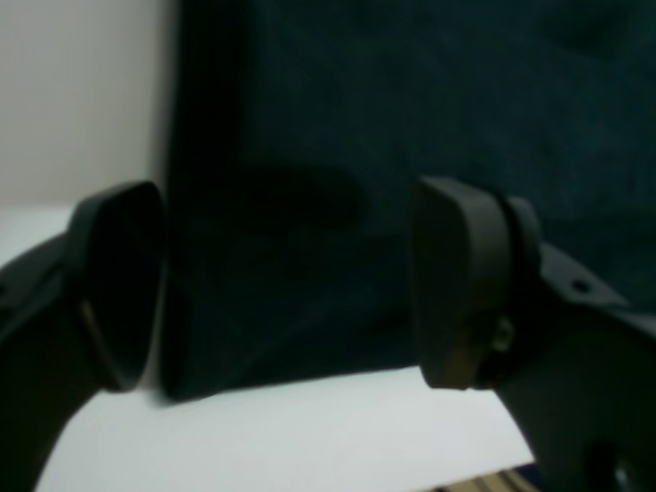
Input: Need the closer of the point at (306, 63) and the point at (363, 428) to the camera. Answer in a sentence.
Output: It looks like the point at (306, 63) is nearer.
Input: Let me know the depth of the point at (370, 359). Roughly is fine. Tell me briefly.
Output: Maybe 8 inches.
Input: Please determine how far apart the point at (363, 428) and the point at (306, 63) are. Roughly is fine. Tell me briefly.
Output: Straight line: 6 inches.
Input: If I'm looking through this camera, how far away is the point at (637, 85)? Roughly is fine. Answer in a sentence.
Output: It's about 10 inches away.
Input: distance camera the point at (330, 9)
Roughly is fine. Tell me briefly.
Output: Somewhere near 7 inches.
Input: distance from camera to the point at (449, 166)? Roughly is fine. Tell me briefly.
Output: Depth: 7 inches.
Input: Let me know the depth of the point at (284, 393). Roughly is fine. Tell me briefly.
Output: Around 7 inches.
